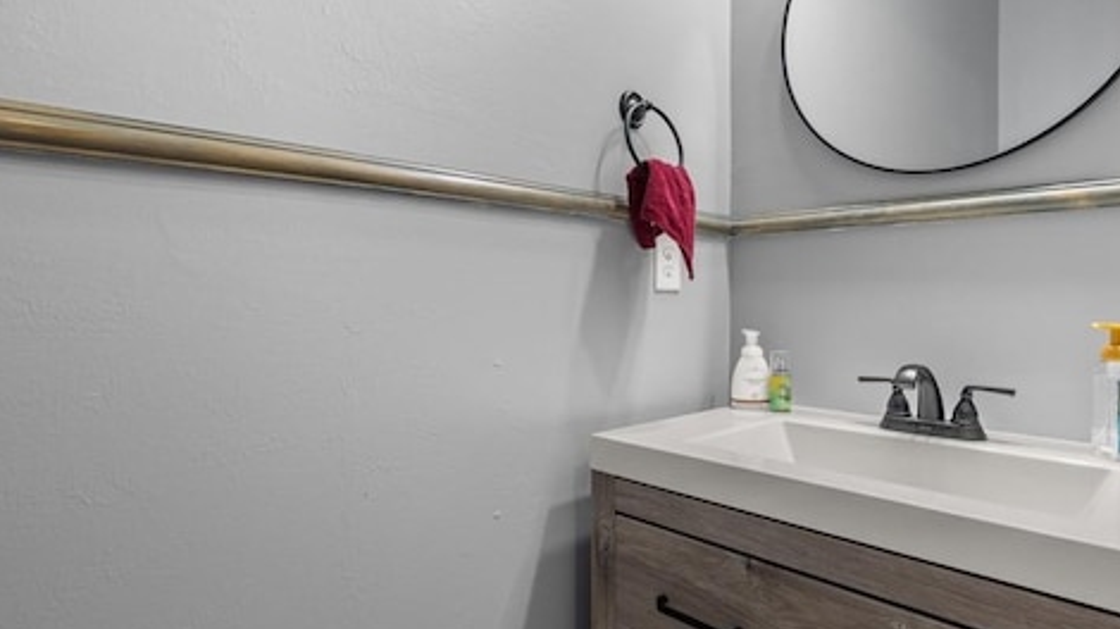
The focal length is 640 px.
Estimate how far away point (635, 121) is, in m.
1.133
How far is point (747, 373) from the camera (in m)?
1.237
